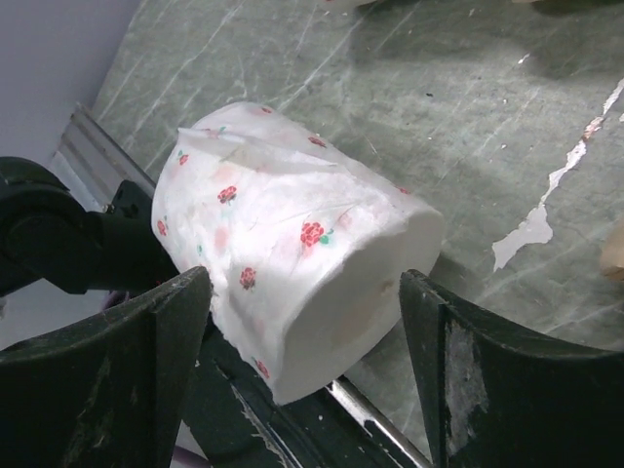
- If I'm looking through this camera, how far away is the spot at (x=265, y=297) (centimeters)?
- 14.4 cm
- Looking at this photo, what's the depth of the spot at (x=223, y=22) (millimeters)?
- 361 mm
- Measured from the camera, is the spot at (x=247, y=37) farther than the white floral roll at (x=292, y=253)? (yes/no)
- Yes
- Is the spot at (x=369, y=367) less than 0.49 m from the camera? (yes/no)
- Yes
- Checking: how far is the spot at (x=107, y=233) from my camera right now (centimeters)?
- 27.9 cm
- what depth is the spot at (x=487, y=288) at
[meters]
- 0.197 m
